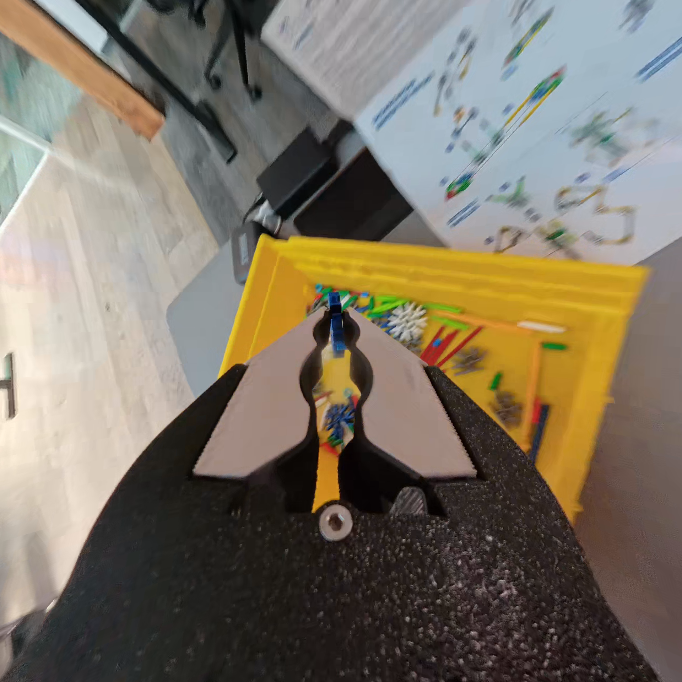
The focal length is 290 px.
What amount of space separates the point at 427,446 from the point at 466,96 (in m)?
0.365

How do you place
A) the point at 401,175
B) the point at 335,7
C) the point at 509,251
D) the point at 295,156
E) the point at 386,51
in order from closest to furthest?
the point at 335,7
the point at 386,51
the point at 509,251
the point at 401,175
the point at 295,156

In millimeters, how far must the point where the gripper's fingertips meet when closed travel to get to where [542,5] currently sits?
335

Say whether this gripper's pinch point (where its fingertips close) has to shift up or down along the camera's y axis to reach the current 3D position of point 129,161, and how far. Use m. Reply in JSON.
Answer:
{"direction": "up", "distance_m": 1.236}

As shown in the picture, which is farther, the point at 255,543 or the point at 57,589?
the point at 57,589

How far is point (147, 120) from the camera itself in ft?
5.923

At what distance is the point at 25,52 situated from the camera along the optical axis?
319.9cm

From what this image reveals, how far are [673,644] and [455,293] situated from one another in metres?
0.285

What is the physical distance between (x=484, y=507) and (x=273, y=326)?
0.916 ft

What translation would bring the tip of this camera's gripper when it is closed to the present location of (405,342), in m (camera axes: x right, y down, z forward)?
(0.067, 0.016, 0.145)

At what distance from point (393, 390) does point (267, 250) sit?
0.238 m

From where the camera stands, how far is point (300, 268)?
320 millimetres

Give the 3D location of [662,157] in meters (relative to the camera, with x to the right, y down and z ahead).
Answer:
(0.263, -0.150, 0.234)

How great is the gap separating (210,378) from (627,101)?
0.538m

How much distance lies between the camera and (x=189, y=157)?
1.698 m

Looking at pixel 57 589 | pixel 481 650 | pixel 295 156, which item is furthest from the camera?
pixel 57 589

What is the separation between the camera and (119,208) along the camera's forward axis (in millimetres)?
1974

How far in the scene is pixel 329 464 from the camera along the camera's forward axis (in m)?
0.295

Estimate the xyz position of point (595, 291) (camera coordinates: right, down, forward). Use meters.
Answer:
(0.160, -0.031, 0.180)

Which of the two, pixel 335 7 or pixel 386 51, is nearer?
pixel 335 7

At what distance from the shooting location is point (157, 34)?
6.658ft

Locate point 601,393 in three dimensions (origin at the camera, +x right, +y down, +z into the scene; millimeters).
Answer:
(176, 35, 193)

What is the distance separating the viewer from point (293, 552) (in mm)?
48

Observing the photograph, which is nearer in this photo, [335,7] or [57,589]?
[335,7]

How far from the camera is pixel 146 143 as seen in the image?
1931 millimetres

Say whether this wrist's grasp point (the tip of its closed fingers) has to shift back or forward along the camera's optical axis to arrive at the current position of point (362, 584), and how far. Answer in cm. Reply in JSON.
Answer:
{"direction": "back", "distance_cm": 10.8}

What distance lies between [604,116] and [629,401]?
249 millimetres
